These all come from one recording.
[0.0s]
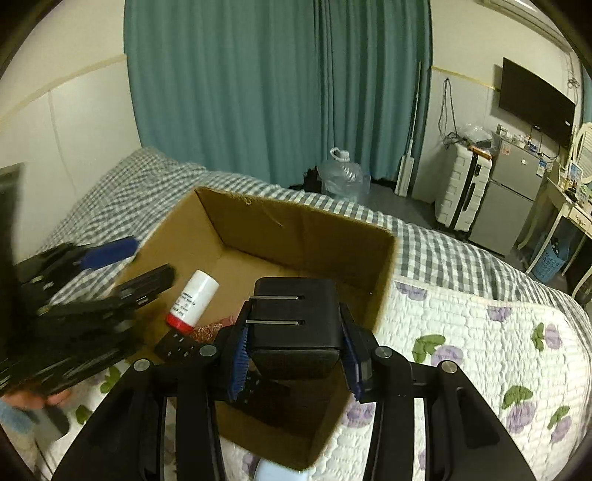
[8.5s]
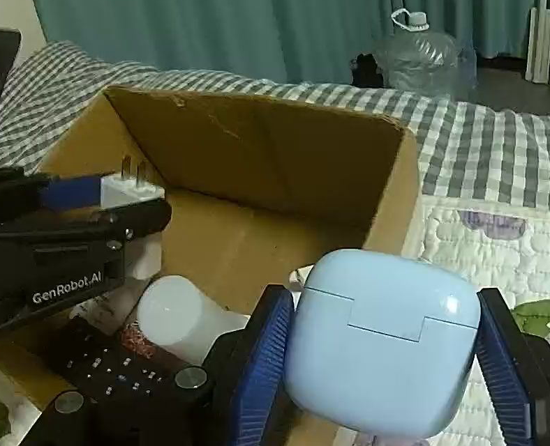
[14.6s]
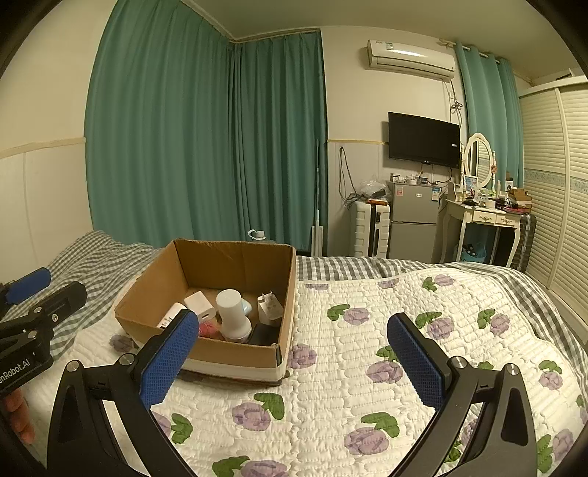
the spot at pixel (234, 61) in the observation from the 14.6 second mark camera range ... 173.6 centimeters
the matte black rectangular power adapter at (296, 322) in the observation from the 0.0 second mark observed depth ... 9.1 centimeters
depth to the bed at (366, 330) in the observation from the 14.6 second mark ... 32.5 centimeters
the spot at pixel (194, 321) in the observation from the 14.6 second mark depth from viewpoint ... 9.3 centimeters
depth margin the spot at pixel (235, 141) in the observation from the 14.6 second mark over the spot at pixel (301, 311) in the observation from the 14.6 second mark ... 167.6 centimeters
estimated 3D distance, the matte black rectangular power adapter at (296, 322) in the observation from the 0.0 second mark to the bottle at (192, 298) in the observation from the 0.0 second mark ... 18.9 centimeters
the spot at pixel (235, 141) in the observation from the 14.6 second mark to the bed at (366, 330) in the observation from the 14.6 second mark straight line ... 220.4 centimeters
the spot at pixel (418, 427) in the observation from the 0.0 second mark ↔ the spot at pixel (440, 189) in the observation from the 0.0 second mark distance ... 174.3 centimeters
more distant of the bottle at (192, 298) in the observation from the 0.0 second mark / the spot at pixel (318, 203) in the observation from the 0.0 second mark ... The spot at pixel (318, 203) in the observation from the 0.0 second mark
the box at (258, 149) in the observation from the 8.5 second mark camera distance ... 25.7 centimeters
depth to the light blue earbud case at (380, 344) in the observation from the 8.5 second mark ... 10.1 centimeters
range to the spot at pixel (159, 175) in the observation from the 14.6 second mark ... 118.4 centimeters
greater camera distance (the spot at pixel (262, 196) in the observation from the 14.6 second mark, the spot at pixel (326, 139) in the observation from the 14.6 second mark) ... The spot at pixel (262, 196) in the observation from the 14.6 second mark
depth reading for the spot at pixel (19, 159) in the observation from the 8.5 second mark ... 49.8 centimeters
